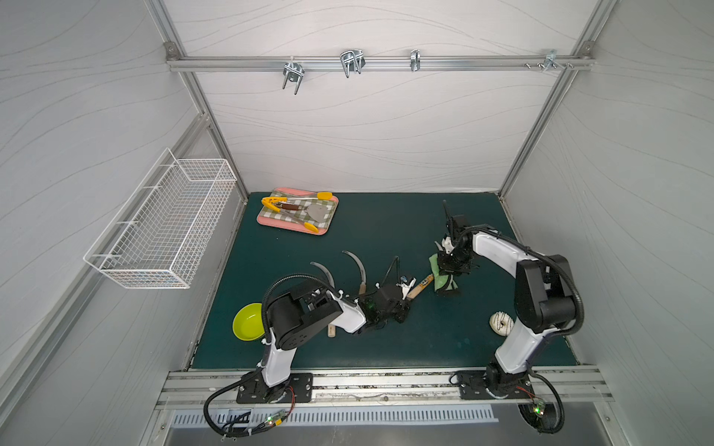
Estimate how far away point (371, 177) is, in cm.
118.6
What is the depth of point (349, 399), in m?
0.739
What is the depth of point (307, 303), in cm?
55.3
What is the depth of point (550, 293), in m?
0.519
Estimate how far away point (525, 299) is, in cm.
51.1
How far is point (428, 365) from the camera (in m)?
0.789
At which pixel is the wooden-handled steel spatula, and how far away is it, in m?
(318, 213), 1.152 m
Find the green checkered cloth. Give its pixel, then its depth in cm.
(292, 206), 116.5 cm
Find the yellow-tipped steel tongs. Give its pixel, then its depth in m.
(326, 196), 1.211 m
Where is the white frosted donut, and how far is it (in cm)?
(499, 321), 84.7 cm
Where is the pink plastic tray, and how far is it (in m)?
(310, 211), 1.145 m
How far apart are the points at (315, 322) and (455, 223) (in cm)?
50.3
